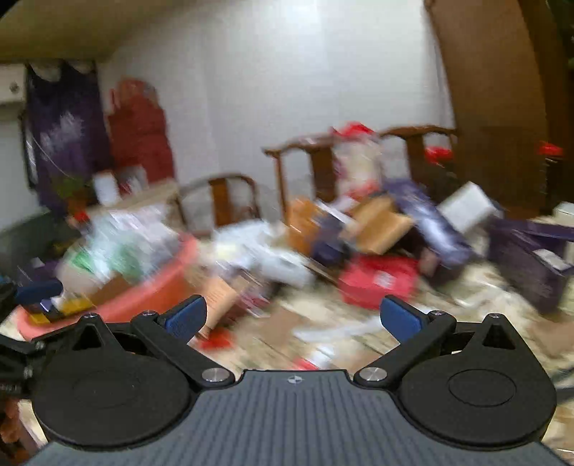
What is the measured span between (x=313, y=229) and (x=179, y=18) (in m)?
1.838

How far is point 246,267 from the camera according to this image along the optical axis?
411 mm

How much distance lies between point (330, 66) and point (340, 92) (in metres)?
0.161

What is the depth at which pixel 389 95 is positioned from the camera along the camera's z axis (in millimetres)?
1240

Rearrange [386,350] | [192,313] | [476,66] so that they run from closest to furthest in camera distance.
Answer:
[192,313] → [386,350] → [476,66]

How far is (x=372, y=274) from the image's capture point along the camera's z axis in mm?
339

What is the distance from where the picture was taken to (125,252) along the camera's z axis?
310 mm

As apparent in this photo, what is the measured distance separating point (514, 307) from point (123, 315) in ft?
1.494

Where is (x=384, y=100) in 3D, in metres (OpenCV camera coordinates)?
(0.466, -0.709, 1.254)

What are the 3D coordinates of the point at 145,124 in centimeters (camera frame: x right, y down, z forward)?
(-91.7, -66.6, 135.5)

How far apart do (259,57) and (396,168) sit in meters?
0.987

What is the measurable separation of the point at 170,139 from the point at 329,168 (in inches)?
46.01

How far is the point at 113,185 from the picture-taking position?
3.847ft

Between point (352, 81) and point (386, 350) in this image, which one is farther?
point (352, 81)

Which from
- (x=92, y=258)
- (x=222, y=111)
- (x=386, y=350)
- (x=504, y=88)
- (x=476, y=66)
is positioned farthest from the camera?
(x=222, y=111)

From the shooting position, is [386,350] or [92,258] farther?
[92,258]

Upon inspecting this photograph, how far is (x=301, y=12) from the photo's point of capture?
3.633 feet

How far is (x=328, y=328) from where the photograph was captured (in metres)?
0.312

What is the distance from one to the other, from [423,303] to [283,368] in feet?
0.633

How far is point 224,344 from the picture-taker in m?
0.304

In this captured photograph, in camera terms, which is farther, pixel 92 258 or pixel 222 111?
pixel 222 111

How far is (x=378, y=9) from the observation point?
41.45 inches

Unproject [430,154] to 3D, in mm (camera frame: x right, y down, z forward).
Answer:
(278, -165, 493)
